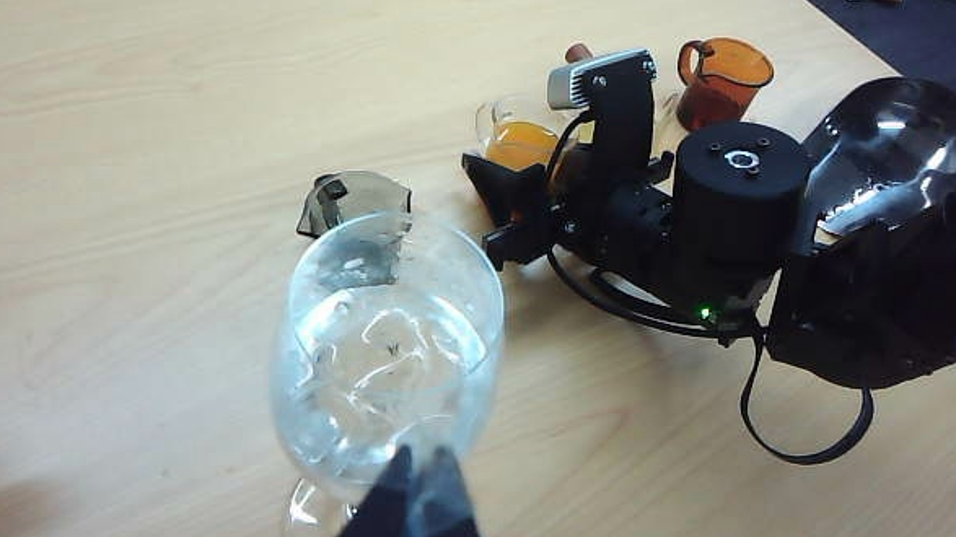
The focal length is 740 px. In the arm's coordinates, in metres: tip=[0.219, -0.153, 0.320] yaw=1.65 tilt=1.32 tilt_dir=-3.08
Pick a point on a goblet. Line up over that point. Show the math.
Goblet: at (381, 358)
Going straight down, the gripper lands: below the picture
Error right in the picture ≈ -0.014 m
Error up in the picture ≈ 0.087 m
Picture right, in the arm's axes = (cos(yaw), sin(yaw)) = (cos(1.65), sin(1.65)) = (-0.079, 0.997)
Picture up, in the arm's axes = (-sin(yaw), cos(yaw)) = (-0.997, -0.079)
Move = error right · picture right + error up · picture up = -0.014 · (-0.079, 0.997) + 0.087 · (-0.997, -0.079) = (-0.086, -0.021) m
New position = tip + move = (0.219, -0.153) + (-0.086, -0.021) = (0.133, -0.174) m
Length of the move = √((-0.086)² + (-0.021)²) = 0.089 m
Lined up already (within 0.02 m)? 0.089 ≥ 0.02, so no
